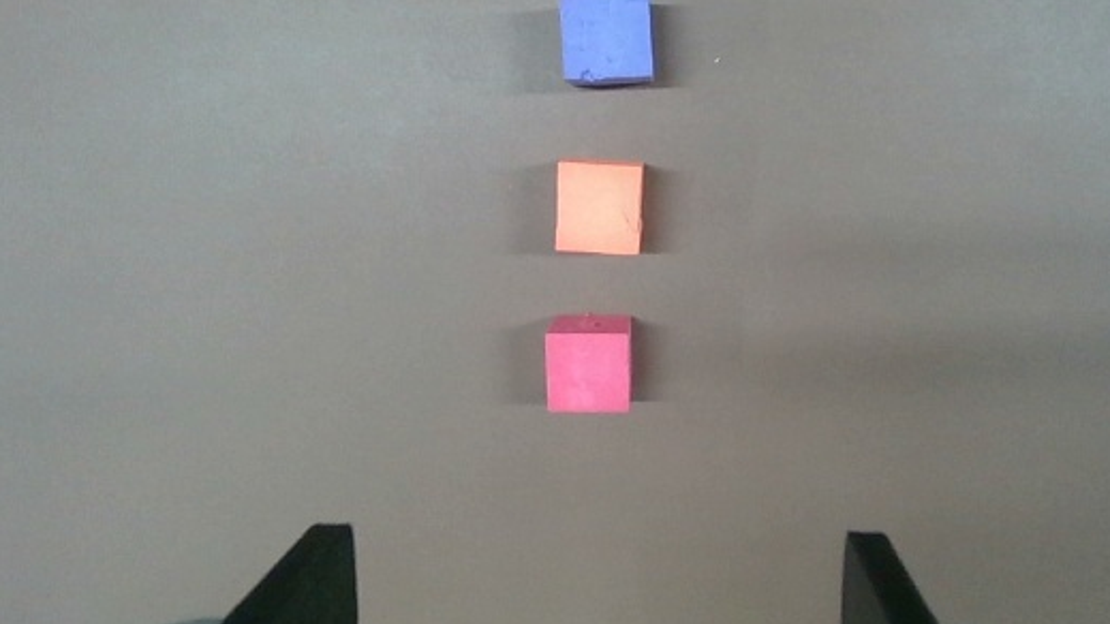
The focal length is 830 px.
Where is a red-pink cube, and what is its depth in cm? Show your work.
Location: (591, 364)
Opposite edges: (589, 315), (589, 413)
Apparent span = 413 - 315 = 98 px
Physical span ~ 7.4 cm
Depth = focal length * physical span / apparent span = 830 * 7.4 / 98 = 62.7 cm
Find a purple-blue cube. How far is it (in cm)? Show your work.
Location: (608, 37)
Opposite edges: (561, 40), (653, 35)
Apparent span = sqrt((653 - 561)**2 + (40 - 35)**2) = 92 px
Physical span ~ 6.3 cm
Depth = focal length * physical span / apparent span = 830 * 6.3 / 92 = 56.8 cm
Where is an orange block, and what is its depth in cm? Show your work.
Location: (599, 210)
Opposite edges: (598, 252), (601, 161)
Apparent span = sqrt((601 - 598)**2 + (252 - 161)**2) = 91 px
Physical span ~ 6.5 cm
Depth = focal length * physical span / apparent span = 830 * 6.5 / 91 = 59.3 cm
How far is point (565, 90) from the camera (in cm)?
63.0
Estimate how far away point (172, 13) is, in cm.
62.1
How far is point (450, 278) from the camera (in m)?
0.652
